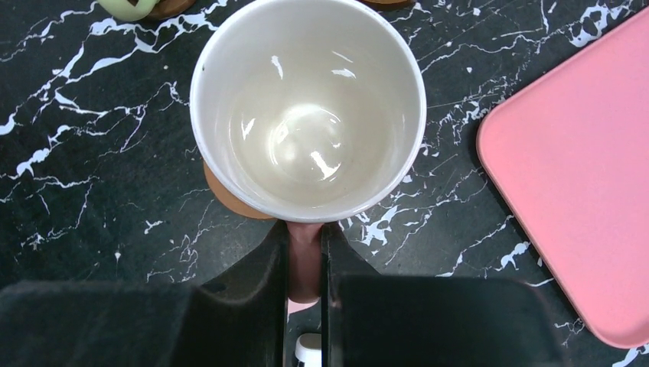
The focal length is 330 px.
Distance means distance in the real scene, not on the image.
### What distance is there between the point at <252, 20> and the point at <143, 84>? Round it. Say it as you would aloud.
Nineteen centimetres.

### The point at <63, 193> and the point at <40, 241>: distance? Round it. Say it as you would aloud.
Four centimetres.

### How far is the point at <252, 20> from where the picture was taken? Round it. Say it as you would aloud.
Twelve centimetres.

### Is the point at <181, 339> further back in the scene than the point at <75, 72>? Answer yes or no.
No.

